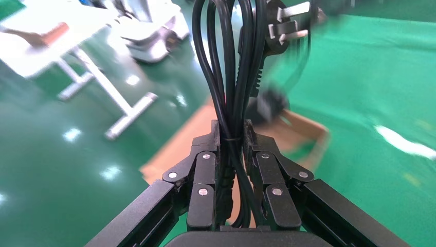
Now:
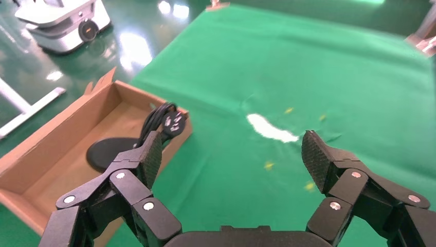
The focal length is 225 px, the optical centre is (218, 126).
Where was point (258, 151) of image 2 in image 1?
[395, 163]
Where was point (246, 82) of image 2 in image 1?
[369, 95]
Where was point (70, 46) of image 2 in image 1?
[157, 56]
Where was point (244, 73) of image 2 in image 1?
[365, 86]
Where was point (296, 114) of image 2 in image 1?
[432, 128]
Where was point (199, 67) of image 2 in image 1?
[317, 81]
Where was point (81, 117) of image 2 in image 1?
hidden
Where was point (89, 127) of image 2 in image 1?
hidden
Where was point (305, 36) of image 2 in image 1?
[430, 41]
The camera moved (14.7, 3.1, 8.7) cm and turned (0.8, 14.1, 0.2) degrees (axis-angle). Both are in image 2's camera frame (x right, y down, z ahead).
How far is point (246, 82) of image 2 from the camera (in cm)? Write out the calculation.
Match in image 1: (369, 95)
Lens distortion: small
Without the rotation = (369, 95) rotated by (-0.8, -14.1, -0.2) degrees = (299, 101)
Shift in x = 299 - 246 = 53 px
Pixels from centre = 299 - 218 = 81 px
Depth = (focal length · move right - pixels from centre · move ahead) / shift = (225 · 14.7 - 81 · 8.7) / 53 = (3307.5 - 704.7) / 53 = 2602.8 / 53 = 49.1 cm
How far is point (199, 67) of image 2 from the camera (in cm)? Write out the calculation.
Match in image 1: (317, 81)
Lens distortion: small
Without the rotation = (317, 81) rotated by (-0.8, -14.1, -0.2) degrees = (256, 87)
Shift in x = 256 - 199 = 57 px
Pixels from centre = 256 - 218 = 38 px
Depth = (focal length · move right - pixels from centre · move ahead) / shift = (225 · 14.7 - 38 · 8.7) / 57 = (3307.5 - 330.6) / 57 = 2976.9 / 57 = 52.2 cm
